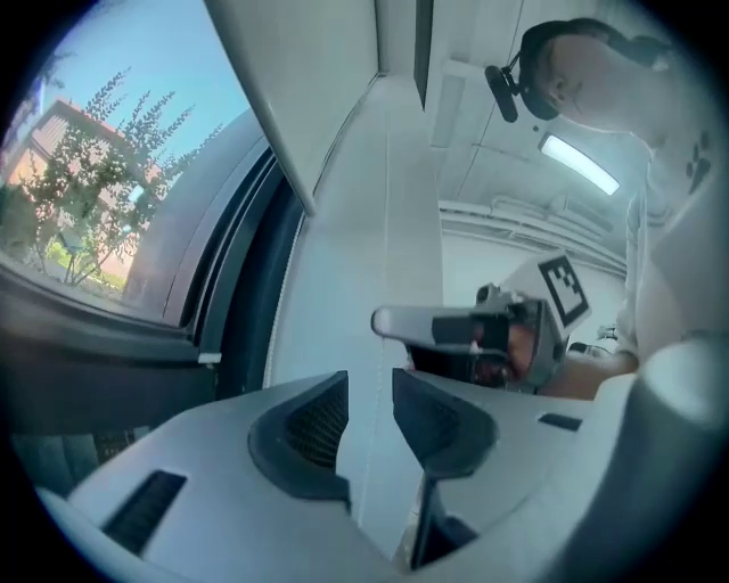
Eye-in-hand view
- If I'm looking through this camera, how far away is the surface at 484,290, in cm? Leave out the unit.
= 15.5
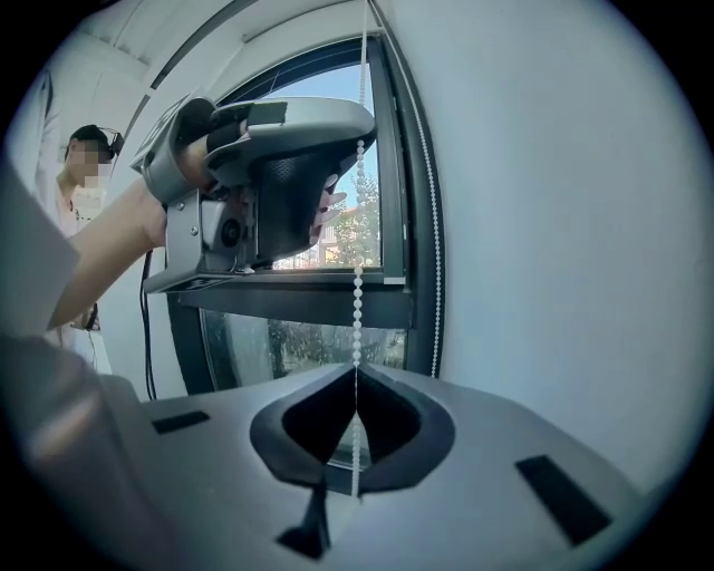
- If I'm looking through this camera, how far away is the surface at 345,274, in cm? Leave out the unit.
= 26.5
